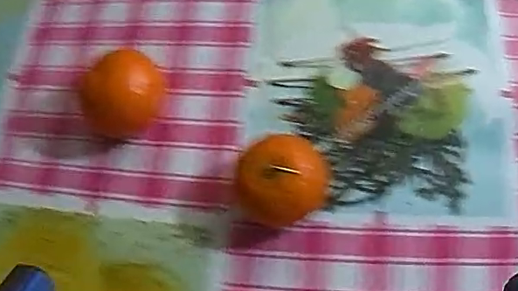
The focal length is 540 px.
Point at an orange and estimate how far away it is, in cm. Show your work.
Location: (121, 90)
Opposite edges: (89, 126), (154, 62)
Apparent span = √((154 - 89)² + (126 - 62)²) = 91 px
Real span ≈ 3.9 cm
Distance = focal length · real span / apparent span = 540 · 3.9 / 91 = 23.1 cm
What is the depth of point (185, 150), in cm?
23.5
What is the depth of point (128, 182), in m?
0.230
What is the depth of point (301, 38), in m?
0.255
